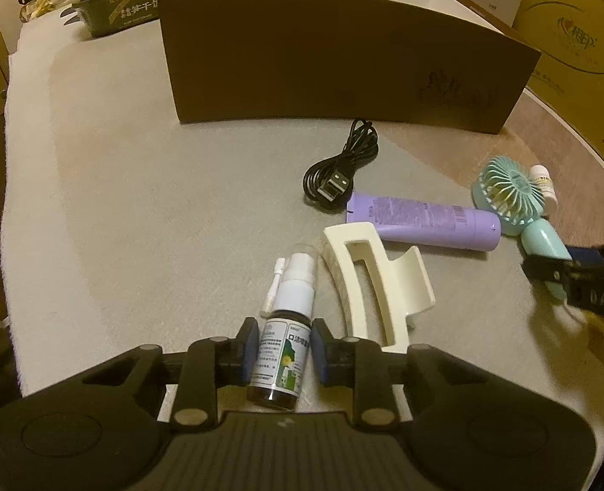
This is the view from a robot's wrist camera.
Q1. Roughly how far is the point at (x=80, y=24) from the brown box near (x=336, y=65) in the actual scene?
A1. 62.1 centimeters.

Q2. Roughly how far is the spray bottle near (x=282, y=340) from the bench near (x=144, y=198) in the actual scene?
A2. 14.9 centimeters.

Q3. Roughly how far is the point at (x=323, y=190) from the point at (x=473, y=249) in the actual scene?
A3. 11.1 centimeters.

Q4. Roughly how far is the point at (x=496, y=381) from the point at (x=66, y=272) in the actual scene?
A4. 23.6 centimeters.

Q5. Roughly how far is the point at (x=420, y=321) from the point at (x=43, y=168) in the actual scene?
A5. 33.5 centimeters.

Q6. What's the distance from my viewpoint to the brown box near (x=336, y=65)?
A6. 22.3 centimeters.

